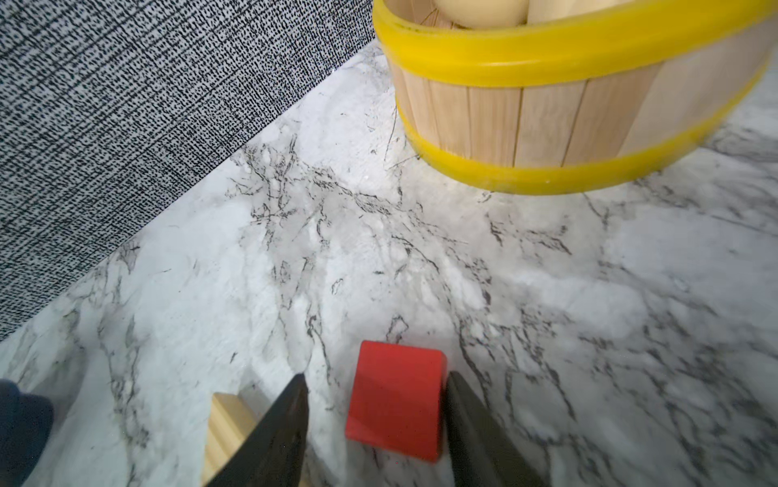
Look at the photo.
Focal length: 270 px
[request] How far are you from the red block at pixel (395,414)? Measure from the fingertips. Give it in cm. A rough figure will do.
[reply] 1cm
